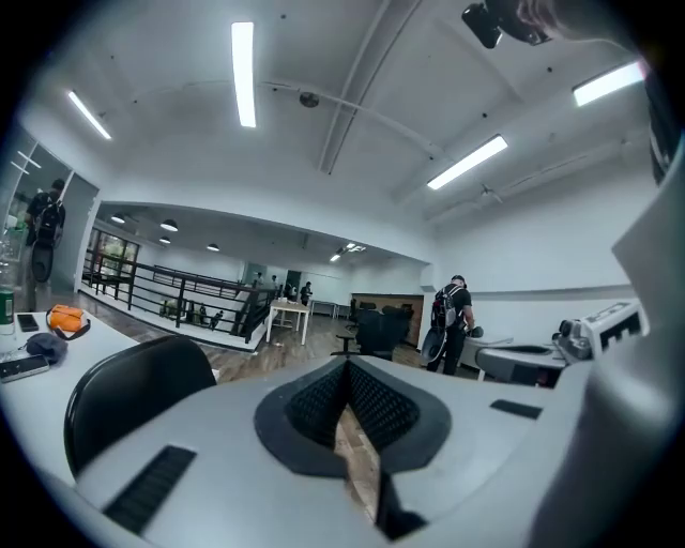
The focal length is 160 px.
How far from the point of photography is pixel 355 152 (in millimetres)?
2399

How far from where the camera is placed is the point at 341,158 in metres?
2.573

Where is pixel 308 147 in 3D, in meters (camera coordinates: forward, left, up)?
(2.429, 0.642, 2.315)

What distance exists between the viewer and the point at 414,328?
154.53 inches

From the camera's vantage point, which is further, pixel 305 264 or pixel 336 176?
pixel 305 264

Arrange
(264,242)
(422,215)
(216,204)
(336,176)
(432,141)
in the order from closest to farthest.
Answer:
(432,141), (216,204), (336,176), (422,215), (264,242)

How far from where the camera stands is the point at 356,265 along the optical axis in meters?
5.863

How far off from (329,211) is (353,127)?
148.4 cm

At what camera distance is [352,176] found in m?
2.999

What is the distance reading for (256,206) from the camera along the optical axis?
254.7 centimetres

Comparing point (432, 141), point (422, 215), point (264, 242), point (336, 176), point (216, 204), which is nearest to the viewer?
point (432, 141)

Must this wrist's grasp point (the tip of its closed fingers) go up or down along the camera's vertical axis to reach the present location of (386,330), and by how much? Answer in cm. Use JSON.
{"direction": "down", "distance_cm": 60.2}

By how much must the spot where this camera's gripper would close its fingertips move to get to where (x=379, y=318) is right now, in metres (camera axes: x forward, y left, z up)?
(1.950, -0.453, -0.515)

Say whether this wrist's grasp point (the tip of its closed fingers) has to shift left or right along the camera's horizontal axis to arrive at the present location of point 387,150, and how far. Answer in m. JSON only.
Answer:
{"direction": "right", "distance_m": 0.714}

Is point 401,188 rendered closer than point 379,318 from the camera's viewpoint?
No

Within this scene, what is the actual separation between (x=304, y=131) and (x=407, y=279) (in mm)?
4319

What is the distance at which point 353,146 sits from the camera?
7.421ft

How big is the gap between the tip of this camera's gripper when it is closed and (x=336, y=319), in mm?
5976

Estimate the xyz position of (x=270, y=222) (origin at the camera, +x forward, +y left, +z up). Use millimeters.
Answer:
(2647, 1317, 949)

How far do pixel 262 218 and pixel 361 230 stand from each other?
6.049 ft

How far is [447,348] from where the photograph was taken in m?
1.888

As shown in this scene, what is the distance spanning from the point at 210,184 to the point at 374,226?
3329 millimetres

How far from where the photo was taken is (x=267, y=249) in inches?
193.48

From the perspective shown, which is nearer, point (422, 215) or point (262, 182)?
point (262, 182)

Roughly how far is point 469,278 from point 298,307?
3.619 meters

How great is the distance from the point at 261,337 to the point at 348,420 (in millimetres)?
2385

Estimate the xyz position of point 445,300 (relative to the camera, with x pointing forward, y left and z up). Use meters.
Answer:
(1.963, -1.369, -0.337)
